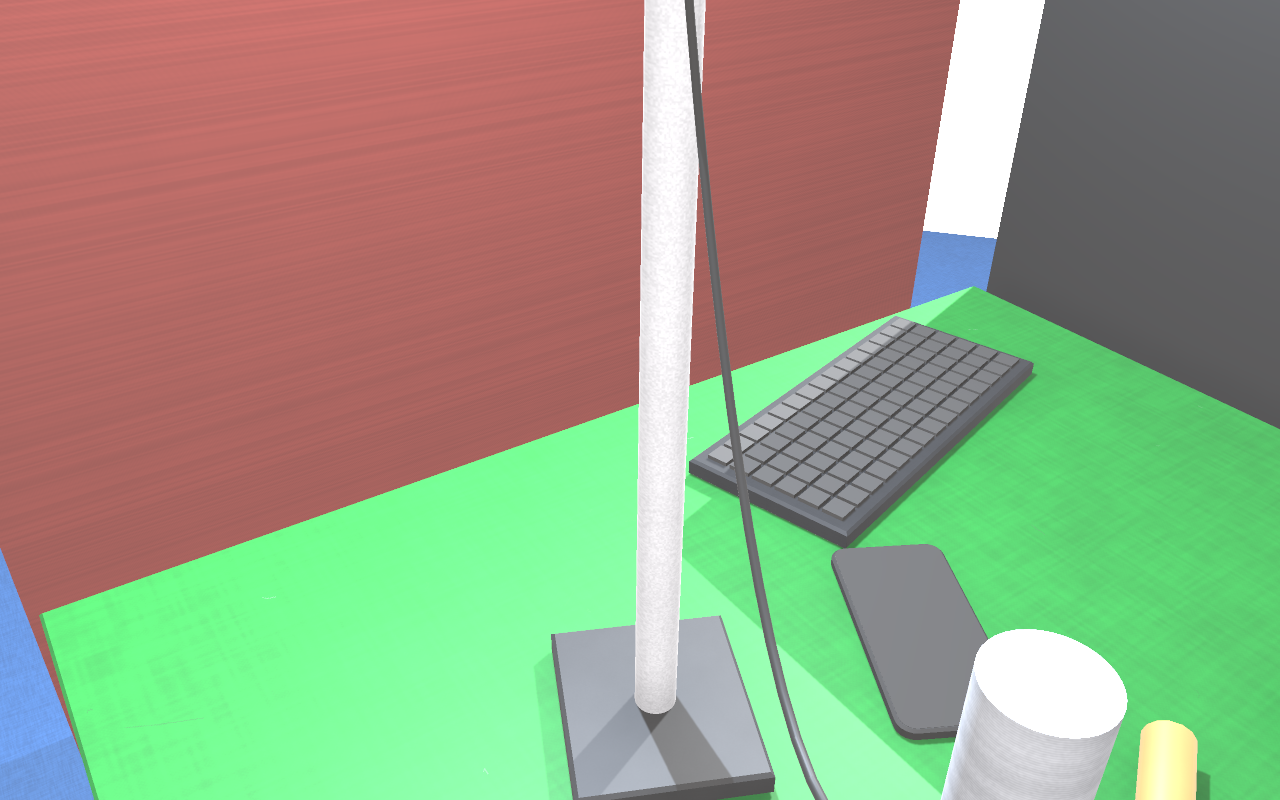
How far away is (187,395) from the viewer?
72.4 cm

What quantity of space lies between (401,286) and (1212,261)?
2.138 ft

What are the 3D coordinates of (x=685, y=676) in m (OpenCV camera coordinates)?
(0.025, 0.152, 0.588)

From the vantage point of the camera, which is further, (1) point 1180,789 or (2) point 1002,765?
(1) point 1180,789

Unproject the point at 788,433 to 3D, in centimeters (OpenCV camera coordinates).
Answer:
(10.9, 2.5, 79.1)

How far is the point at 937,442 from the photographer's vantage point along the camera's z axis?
0.79 m

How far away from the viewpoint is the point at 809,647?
628 millimetres

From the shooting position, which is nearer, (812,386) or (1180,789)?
(1180,789)

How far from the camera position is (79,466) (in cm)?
70.3

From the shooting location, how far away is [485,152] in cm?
77.1

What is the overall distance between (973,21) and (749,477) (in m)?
2.59

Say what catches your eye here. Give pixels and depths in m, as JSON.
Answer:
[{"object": "keyboard", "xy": [864, 427], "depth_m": 0.799}]

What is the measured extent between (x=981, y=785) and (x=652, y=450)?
1.045ft

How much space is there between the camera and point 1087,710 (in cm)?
15.7

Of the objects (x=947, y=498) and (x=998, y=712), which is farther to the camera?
(x=947, y=498)

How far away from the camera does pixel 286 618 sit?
64.3 centimetres

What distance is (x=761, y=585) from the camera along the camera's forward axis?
1.087 feet

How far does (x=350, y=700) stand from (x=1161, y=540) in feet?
1.73
